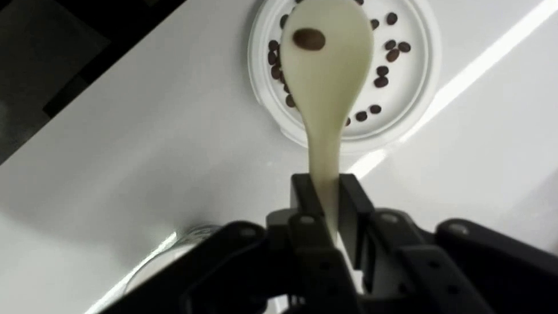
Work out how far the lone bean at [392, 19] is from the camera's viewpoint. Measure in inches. 13.2 in
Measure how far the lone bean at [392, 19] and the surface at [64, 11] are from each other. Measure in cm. 113.3 cm
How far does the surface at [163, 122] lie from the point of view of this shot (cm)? 32.6 cm
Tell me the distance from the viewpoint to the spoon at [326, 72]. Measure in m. 0.176 m
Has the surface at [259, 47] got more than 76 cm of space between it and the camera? no
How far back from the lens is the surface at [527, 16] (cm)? 34.8 cm
